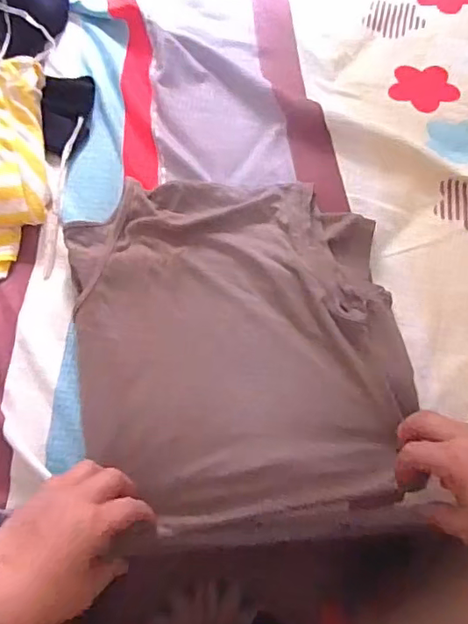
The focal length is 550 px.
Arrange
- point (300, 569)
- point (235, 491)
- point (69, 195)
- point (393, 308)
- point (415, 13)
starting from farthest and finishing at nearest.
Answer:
1. point (300, 569)
2. point (415, 13)
3. point (69, 195)
4. point (393, 308)
5. point (235, 491)

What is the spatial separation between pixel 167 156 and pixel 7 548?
378mm

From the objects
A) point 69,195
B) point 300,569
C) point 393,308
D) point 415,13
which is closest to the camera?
point 393,308

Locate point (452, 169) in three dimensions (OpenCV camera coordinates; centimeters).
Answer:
(21.2, -13.7, 52.0)

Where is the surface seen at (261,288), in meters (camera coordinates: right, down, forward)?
(0.024, -0.021, 0.472)

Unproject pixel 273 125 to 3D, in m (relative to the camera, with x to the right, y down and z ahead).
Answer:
(0.041, -0.191, 0.559)

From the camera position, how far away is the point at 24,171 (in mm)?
516

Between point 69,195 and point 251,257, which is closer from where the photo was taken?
point 251,257

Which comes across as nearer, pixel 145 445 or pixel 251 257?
pixel 145 445

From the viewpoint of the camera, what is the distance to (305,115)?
1.824 ft

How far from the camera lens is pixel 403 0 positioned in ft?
2.046

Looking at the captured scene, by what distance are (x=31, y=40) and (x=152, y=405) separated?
0.438 meters

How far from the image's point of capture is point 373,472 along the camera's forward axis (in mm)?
413

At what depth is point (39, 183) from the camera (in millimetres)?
521

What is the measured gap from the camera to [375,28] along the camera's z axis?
60.5 centimetres

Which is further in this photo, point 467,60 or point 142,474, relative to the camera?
point 467,60

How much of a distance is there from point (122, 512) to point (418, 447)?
0.672 feet

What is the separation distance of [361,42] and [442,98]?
0.114m

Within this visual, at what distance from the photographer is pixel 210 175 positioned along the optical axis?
54.1 centimetres

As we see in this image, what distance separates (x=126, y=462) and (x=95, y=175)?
0.286m

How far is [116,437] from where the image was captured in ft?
1.425

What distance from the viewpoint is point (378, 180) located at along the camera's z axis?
52.7 centimetres

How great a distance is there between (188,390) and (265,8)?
18.30 inches
